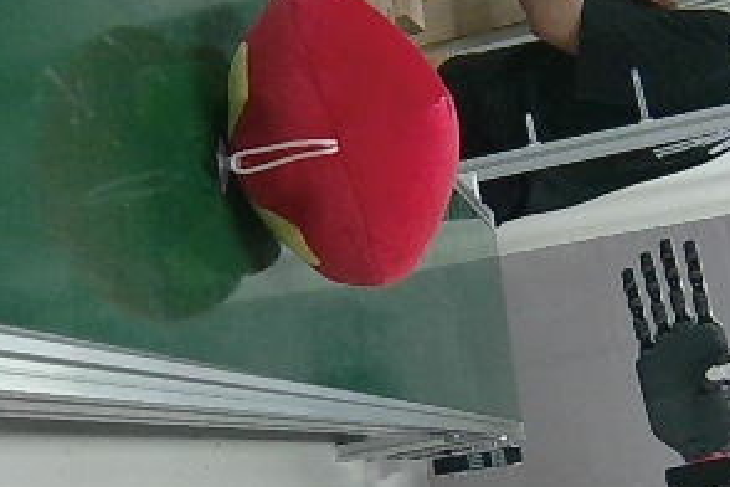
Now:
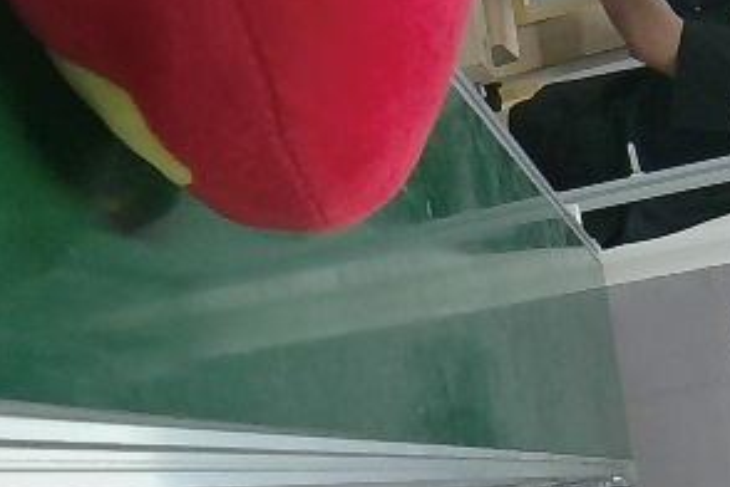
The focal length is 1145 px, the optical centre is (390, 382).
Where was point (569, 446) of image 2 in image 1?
[445, 399]
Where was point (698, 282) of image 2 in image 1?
[591, 250]
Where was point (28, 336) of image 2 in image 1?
out of view
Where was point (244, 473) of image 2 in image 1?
[43, 379]
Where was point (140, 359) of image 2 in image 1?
out of view
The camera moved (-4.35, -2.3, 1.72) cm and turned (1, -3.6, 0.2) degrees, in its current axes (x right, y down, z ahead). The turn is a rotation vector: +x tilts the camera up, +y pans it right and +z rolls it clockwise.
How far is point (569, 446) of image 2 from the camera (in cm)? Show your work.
Same point in image 1: (445, 399)
Lens distortion: small
Corrected for the turn = (445, 399) rotated by (-1, 3.6, -0.2) degrees = (518, 419)
Parallax in x = 518 − 569 = -51 px
Pixels from centre = 518 − 390 = 128 px
Depth = (focal length × move right − pixels from centre × move ahead) / parallax = (1145 × (-4.35) − 128 × 1.72) / (-51) = (-4980.75 − 220.16) / (-51) = -5200.91 / (-51) = 102.0 cm
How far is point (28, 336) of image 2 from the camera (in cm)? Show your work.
Same point in image 1: out of view, so can't triangulate
Depth ≈ 26.4 cm
